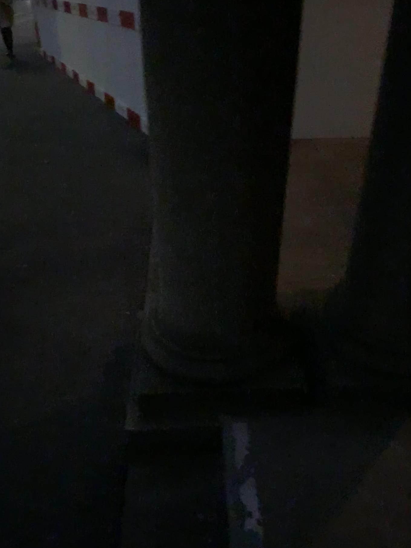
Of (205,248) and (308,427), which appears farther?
(308,427)

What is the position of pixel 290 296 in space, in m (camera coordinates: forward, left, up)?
(2.06, -0.36, -0.09)

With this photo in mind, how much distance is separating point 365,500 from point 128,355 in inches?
45.2

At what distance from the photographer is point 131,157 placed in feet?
15.0

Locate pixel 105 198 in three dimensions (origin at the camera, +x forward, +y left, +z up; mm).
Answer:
(3691, 762, 580)

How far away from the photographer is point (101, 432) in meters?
1.80

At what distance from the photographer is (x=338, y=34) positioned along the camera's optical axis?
11.9ft

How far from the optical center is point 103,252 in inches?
117

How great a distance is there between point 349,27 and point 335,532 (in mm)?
3539

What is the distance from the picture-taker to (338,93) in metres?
3.88

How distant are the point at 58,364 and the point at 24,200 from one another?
78.2 inches

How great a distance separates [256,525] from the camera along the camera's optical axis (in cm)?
133

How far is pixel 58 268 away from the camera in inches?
112

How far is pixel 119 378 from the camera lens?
2.04 meters

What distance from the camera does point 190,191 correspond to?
1.32 metres

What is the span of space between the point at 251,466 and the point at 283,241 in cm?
141

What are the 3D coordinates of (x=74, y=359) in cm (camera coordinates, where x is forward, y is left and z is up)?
(216, 59, -38)

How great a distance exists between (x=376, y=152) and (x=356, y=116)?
9.30 feet

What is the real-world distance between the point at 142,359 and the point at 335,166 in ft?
7.88
